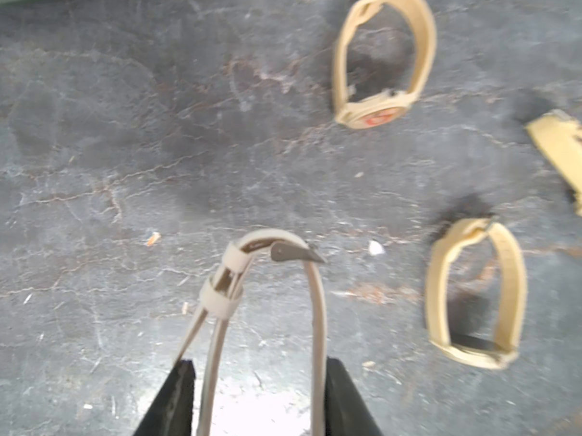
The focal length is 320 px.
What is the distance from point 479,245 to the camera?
0.696ft

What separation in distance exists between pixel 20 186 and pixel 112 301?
74 mm

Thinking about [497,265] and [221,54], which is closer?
[221,54]

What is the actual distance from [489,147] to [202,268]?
0.606 ft

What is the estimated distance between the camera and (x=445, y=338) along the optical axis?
187 millimetres

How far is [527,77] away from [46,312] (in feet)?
1.01

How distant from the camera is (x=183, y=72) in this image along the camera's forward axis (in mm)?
166

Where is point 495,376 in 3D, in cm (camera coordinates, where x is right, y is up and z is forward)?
(12.6, -9.2, 22.1)

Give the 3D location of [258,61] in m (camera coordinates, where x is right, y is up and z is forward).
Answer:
(-0.019, 0.082, 0.174)

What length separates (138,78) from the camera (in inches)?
6.35

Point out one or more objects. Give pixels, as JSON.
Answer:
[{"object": "watch", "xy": [316, 319]}]

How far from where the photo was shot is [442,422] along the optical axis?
21.5 centimetres

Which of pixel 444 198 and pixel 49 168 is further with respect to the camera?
pixel 444 198

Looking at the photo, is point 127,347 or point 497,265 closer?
point 127,347

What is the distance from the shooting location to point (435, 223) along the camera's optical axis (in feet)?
0.67

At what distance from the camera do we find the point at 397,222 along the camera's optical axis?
0.653 ft

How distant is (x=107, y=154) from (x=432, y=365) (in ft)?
0.73

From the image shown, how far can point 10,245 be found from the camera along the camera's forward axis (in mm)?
154
